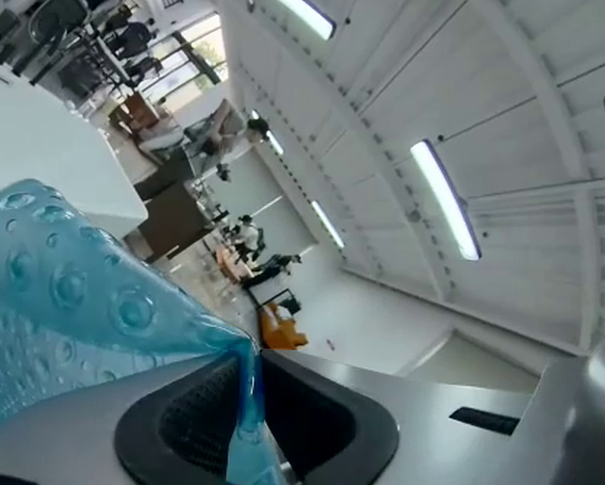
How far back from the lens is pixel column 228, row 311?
~3.29 metres.
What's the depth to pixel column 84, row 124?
~0.72 metres.
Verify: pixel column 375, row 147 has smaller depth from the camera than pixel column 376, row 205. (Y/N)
Y.
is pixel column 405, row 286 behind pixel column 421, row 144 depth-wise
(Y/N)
Y.
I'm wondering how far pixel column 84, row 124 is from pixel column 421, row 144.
~2.35 metres.
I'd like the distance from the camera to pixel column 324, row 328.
~4.21 metres.
